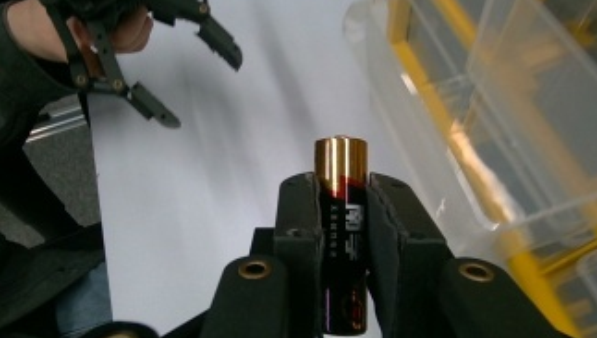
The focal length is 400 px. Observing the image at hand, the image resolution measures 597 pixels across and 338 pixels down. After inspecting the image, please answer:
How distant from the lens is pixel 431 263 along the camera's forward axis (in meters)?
0.07

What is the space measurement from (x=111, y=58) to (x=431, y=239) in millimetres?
263

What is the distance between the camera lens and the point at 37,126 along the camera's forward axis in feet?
3.91

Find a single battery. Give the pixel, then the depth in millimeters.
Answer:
(341, 231), 97 millimeters

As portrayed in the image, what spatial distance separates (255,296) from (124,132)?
39.0 centimetres

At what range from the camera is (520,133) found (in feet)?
0.80

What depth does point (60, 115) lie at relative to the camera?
3.963 feet

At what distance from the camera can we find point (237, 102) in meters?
0.42

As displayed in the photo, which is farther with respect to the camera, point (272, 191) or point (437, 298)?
point (272, 191)

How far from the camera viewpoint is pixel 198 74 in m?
0.44

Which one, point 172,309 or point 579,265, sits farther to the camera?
point 172,309

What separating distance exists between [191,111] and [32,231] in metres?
0.90

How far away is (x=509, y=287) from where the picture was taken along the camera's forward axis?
0.06 metres

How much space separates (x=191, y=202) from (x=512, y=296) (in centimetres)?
33.3

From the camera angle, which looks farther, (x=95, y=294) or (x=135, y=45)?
(x=95, y=294)

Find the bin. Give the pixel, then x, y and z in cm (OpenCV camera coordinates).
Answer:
(501, 93), at (12.5, -4.7, 24.6)

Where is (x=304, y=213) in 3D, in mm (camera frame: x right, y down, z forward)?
(1, 9, 83)

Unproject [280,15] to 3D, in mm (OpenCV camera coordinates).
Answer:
(-21, -177, 467)

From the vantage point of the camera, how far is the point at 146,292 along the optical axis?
1.090 feet
